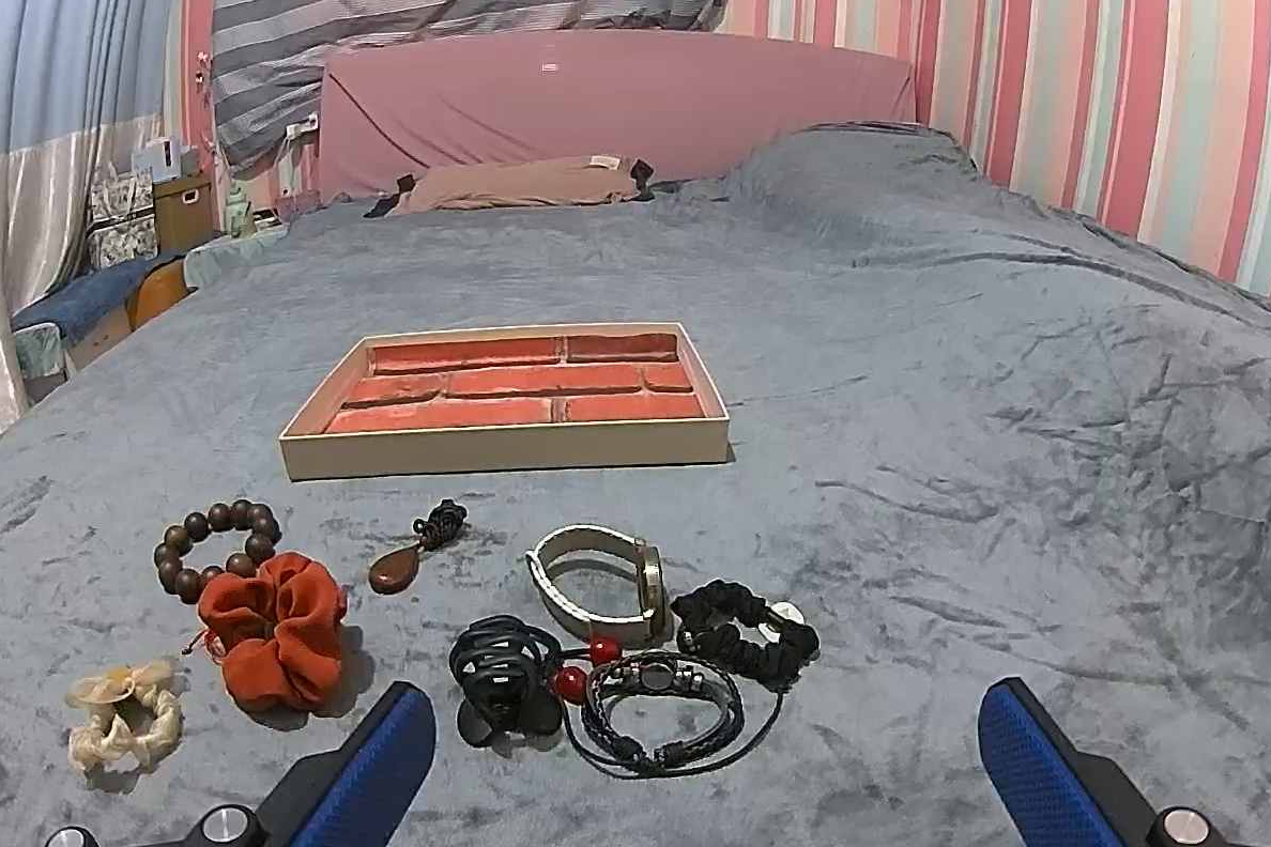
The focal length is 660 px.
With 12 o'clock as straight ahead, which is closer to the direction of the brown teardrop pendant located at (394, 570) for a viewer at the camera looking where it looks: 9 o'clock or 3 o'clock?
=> 9 o'clock
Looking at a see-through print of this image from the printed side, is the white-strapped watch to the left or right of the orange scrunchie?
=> right
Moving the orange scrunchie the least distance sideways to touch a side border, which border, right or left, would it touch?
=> left
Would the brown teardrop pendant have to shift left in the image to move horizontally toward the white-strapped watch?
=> no
